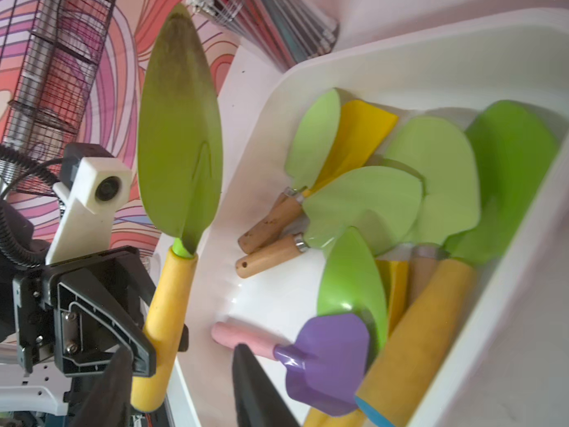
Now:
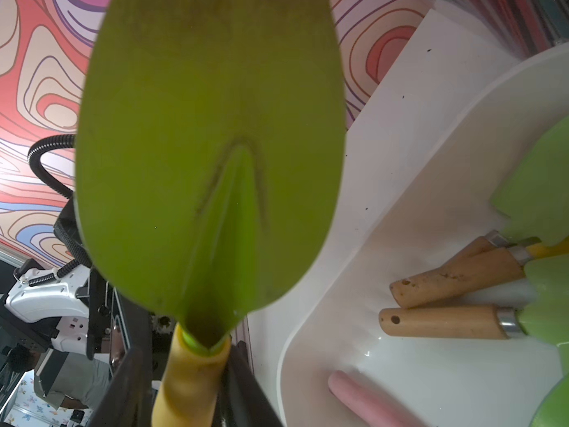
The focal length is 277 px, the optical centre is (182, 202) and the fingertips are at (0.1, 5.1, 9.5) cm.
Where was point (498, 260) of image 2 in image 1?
[290, 204]
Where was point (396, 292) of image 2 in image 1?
[242, 243]
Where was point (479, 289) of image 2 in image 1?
[283, 227]
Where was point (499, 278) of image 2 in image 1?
[292, 216]
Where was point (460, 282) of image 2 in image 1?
[274, 224]
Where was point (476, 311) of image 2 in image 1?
[284, 241]
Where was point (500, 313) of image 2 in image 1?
[295, 238]
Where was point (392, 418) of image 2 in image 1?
[253, 338]
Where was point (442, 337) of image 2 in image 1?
[271, 267]
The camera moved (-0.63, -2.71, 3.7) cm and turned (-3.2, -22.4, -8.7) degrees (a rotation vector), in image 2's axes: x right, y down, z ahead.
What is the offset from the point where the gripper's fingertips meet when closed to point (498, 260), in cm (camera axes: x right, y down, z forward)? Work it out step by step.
Match in image 1: (290, 204)
Lens distortion: small
Without the rotation = (290, 204) rotated by (3.2, 22.4, 8.7) degrees = (445, 218)
Disparity in x = 445 − 498 = -53 px
Pixels from centre = 445 − 182 = 263 px
Depth = (focal length × move right − pixels from centre × move ahead) / disparity = (277 × (-0.63) − 263 × 3.7) / (-53) = (-174.51 − 973.1) / (-53) = -1147.61 / (-53) = 21.7 cm
Right of the camera ≈ 24.9 cm
Down from the camera ≈ 4.2 cm
Offset = (right, down, depth) − fingertips = (24.9, 4.2, 21.7) − (0.1, 5.1, 9.5) = (24.8, -0.9, 12.2) cm
Between the fingers? no
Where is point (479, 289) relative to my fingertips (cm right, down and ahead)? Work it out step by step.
Match in image 1: (283, 227)
Lens distortion: small
Without the rotation = (283, 227) rotated by (3.2, 22.4, 8.7) degrees = (428, 244)
Disparity in x = 428 − 479 = -51 px
Pixels from centre = 428 − 182 = 246 px
Depth = (focal length × move right − pixels from centre × move ahead) / disparity = (277 × (-0.63) − 246 × 3.7) / (-51) = (-174.51 − 910.2) / (-51) = -1084.71 / (-51) = 21.3 cm
Right of the camera ≈ 22.9 cm
Down from the camera ≈ 6.2 cm
Offset = (right, down, depth) − fingertips = (22.9, 6.2, 21.3) − (0.1, 5.1, 9.5) = (22.8, 1.1, 11.8) cm
Between the fingers? no
